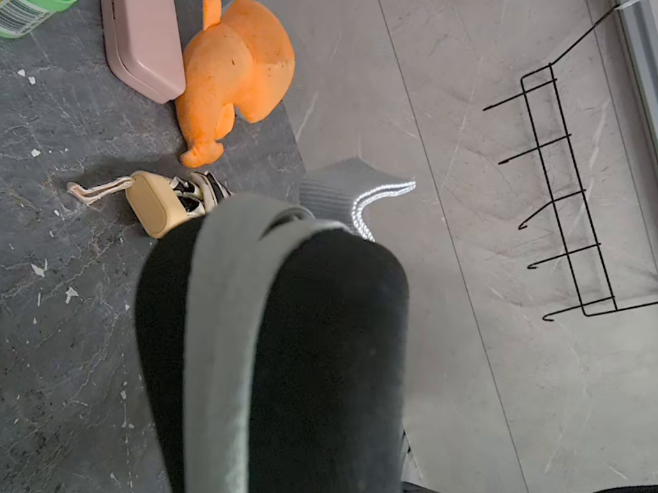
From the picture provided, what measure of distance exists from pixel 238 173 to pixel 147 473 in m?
0.337

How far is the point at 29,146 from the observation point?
29.9cm

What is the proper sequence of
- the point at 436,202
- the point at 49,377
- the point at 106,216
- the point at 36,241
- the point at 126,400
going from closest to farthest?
the point at 49,377 → the point at 36,241 → the point at 126,400 → the point at 106,216 → the point at 436,202

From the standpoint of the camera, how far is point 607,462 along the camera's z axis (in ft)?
2.414

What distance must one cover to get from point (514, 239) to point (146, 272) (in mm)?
733

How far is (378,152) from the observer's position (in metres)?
0.781

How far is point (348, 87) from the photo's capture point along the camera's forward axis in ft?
2.565

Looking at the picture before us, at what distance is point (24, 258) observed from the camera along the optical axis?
271mm

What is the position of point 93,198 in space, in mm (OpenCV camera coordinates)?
(-168, -31, 324)

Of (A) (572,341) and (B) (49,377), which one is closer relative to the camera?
(B) (49,377)

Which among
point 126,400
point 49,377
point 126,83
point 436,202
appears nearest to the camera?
point 49,377

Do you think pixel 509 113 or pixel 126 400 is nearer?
pixel 126 400

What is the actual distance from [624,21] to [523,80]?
0.417 feet

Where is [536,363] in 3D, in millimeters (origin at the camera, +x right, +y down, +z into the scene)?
(325, 175, 750)

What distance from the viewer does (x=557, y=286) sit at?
28.55 inches

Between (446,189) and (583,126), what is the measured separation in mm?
198

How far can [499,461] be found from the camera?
789mm

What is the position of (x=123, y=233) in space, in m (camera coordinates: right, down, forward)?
(-0.159, -0.009, 0.352)

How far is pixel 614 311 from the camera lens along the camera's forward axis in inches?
27.75

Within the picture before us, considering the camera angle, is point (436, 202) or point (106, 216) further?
point (436, 202)

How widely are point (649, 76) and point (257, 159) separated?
1.670ft

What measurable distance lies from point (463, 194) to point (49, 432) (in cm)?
64.2

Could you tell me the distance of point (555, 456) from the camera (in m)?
0.760
